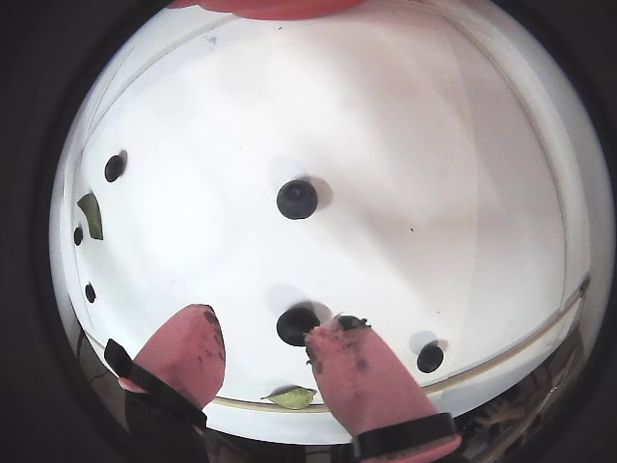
the depth at the point at (242, 204)? Don't use digits.
One hundred forty-one millimetres
the depth at the point at (250, 233)? Don't use digits.
One hundred forty-two millimetres
the depth at the point at (203, 204)? Don't use digits.
One hundred forty-one millimetres
the depth at the point at (205, 157)? Don't use digits.
One hundred thirty-nine millimetres
the depth at the point at (214, 177)? Don't use digits.
One hundred forty millimetres
